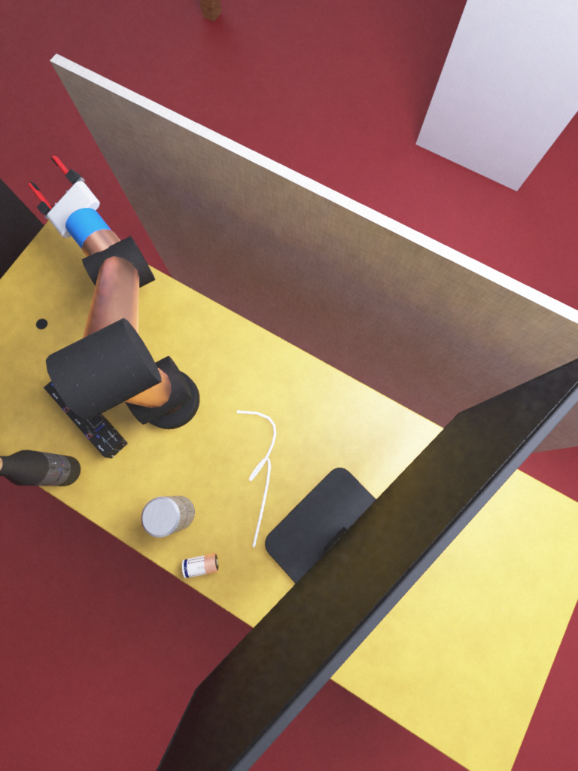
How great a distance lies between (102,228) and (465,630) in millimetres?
1013

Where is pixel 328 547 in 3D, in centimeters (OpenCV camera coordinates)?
(7.2, 29.3, 76.5)

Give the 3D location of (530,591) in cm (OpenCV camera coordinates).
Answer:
(45.2, 38.6, 79.1)

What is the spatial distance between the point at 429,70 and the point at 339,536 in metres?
2.147

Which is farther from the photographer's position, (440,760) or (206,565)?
(440,760)

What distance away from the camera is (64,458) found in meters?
0.802

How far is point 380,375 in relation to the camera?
4.519ft

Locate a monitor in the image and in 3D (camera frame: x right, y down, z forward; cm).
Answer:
[357,571], at (7.3, 19.7, 44.8)

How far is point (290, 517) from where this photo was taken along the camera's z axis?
32.10 inches

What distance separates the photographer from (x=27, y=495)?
1493 mm

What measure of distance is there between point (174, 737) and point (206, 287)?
51.07 inches

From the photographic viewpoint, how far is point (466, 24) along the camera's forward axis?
1.349m

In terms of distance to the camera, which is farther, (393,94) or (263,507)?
(393,94)

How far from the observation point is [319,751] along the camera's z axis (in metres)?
1.304

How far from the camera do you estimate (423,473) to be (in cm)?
57.2

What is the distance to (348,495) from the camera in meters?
0.824

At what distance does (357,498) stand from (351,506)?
0.019 meters

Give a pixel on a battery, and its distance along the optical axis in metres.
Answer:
(200, 565), 0.774 metres
